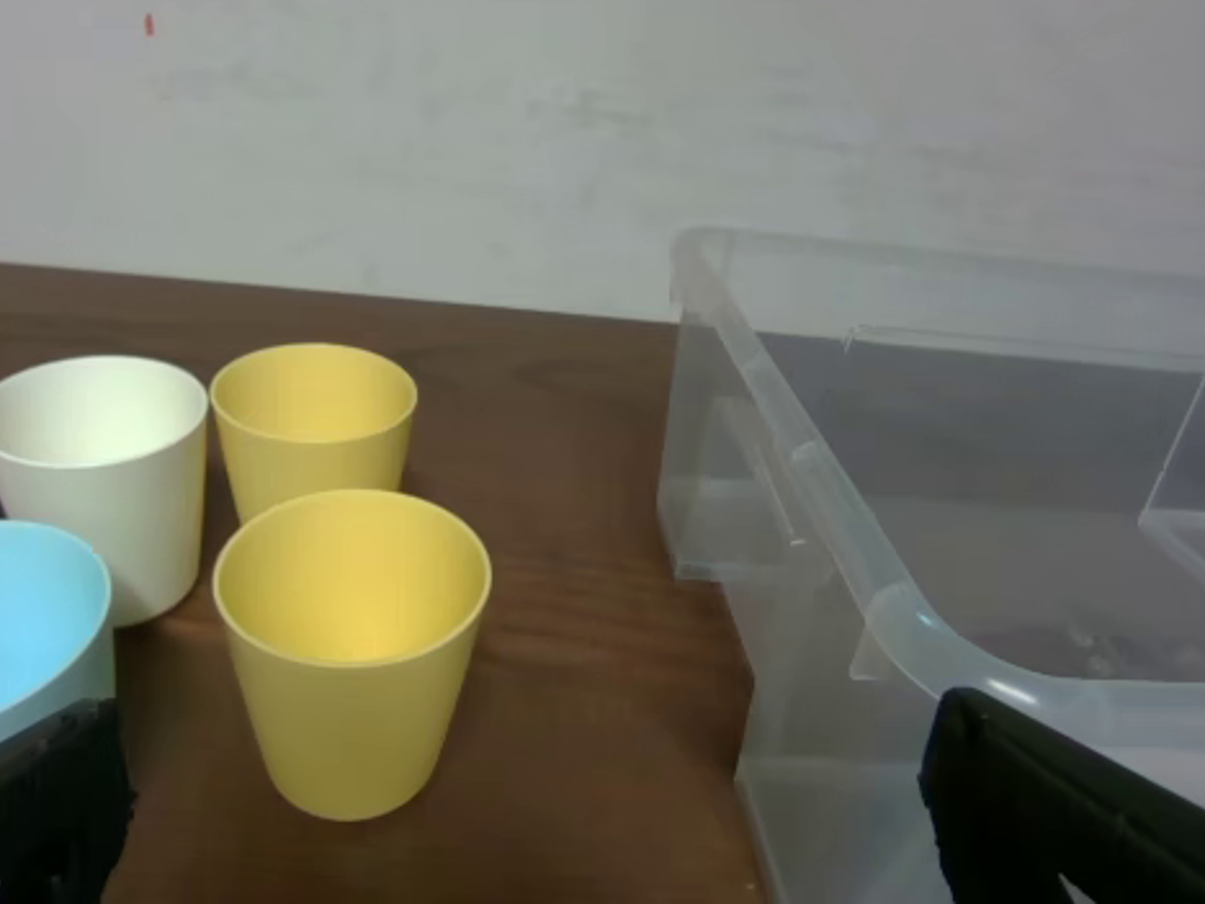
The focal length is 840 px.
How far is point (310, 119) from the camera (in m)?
0.537
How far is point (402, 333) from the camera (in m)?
0.558
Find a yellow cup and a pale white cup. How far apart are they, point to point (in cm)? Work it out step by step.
Yellow cup: at (354, 573), depth ~ 27.2 cm
Pale white cup: at (88, 423), depth ~ 32.5 cm
Offset in the image plane ~ 12.4 cm
Depth offset = 32.5 - 27.2 = 5.3 cm
Total distance = sqrt(offset in the image plane**2 + depth offset**2) = sqrt(12.4**2 + 5.3**2) = 13.5 cm
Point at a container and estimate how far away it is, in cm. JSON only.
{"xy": [995, 477], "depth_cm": 44.6}
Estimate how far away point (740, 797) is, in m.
0.283
